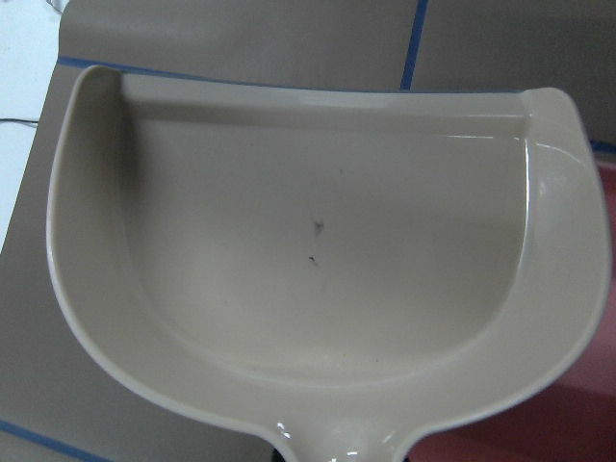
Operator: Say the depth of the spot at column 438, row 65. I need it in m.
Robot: 0.428 m.
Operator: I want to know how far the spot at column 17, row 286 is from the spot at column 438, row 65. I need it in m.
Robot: 0.497 m.
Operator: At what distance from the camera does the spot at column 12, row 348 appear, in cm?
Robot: 48.3 cm.
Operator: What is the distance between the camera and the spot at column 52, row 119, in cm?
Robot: 49.9 cm.
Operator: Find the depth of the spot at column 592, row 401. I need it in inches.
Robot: 14.4 in.
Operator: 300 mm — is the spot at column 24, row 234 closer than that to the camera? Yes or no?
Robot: No.
